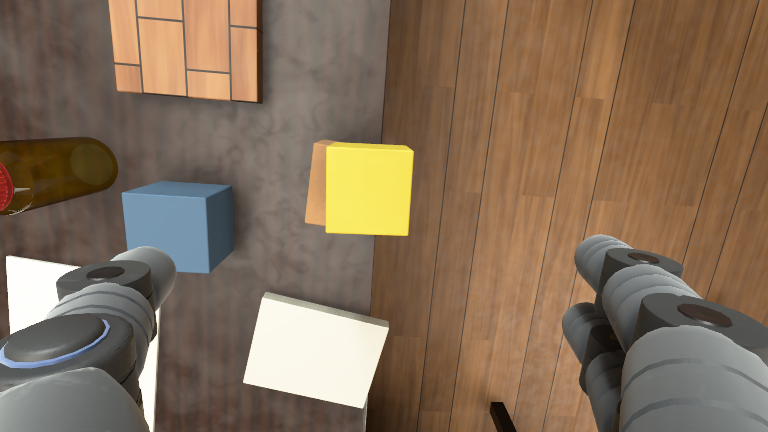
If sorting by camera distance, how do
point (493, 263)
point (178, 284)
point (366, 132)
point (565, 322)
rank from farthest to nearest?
point (493, 263)
point (178, 284)
point (366, 132)
point (565, 322)

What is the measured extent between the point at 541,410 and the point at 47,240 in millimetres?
1664

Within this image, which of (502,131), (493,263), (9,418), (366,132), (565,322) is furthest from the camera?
(493,263)

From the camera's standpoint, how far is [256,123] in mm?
460

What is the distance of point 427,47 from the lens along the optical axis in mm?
1140

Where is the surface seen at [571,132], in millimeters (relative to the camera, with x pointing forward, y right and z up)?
(1219, 621, 277)

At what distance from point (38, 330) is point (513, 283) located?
1403 millimetres

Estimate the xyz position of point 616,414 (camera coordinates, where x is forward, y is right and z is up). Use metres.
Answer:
(0.095, 0.060, -0.051)

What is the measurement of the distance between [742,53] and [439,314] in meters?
1.304

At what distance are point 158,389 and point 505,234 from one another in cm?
109.0

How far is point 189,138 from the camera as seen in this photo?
46.2cm

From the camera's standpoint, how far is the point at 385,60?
1.465ft

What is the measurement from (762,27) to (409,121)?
114.3cm

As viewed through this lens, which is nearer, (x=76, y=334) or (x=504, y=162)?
(x=76, y=334)

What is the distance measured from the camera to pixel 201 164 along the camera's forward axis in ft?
1.544

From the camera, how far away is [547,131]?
1.216m

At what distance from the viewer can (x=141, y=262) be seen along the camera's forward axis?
127mm

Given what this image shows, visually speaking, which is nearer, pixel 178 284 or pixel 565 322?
pixel 565 322

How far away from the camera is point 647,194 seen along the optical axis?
4.204 ft

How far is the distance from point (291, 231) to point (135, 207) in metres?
0.177

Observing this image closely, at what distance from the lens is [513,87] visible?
117.8 cm

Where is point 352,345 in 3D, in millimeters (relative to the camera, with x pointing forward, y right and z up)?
(520, -45, -183)

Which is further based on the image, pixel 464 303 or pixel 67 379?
pixel 464 303
